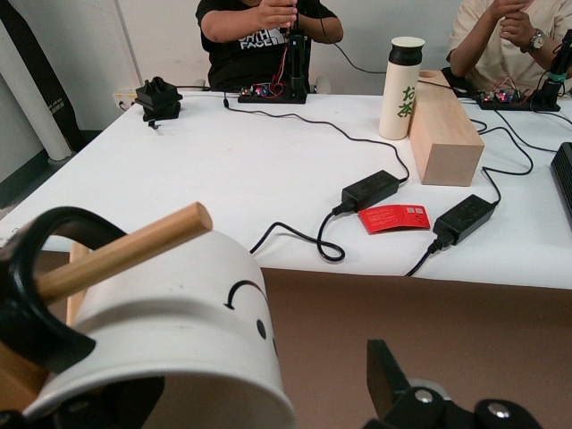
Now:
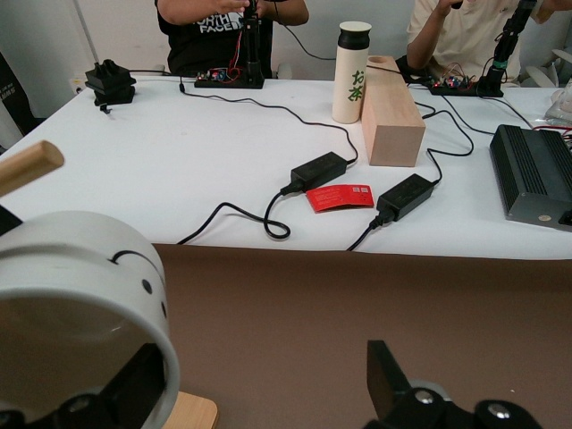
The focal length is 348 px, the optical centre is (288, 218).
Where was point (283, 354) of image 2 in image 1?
[347, 387]
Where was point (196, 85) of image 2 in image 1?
[239, 100]
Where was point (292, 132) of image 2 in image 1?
[339, 149]
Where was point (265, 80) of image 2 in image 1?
[308, 95]
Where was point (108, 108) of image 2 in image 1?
[156, 124]
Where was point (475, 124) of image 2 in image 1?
[533, 141]
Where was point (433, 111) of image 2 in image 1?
[484, 127]
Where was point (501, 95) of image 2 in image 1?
[558, 109]
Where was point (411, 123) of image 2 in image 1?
[469, 142]
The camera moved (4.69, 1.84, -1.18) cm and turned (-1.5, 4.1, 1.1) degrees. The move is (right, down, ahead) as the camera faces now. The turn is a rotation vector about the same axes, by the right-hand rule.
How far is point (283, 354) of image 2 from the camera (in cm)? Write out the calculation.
Same point in image 1: (347, 387)
Lens distortion: small
Without the rotation = (347, 387) rotated by (1.5, -4.1, -1.1) degrees = (324, 373)
Disparity in x = 324 − 283 = 41 px
Pixels from centre = 324 − 288 = 36 px
Depth = (focal length × move right − pixels from centre × move ahead) / disparity = (348 × 4.69 − 36 × (-1.18)) / 41 = (1632.12 − (-42.48)) / 41 = 1674.6 / 41 = 40.8 cm
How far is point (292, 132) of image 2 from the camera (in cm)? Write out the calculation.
Same point in image 1: (339, 149)
Lens distortion: small
Without the rotation = (339, 149) rotated by (1.5, -4.1, -1.1) degrees = (313, 139)
Disparity in x = 313 − 292 = 21 px
Pixels from centre = 313 − 288 = 25 px
Depth = (focal length × move right − pixels from centre × move ahead) / disparity = (348 × 4.69 − 25 × (-1.18)) / 21 = (1632.12 − (-29.5)) / 21 = 1661.62 / 21 = 79.1 cm
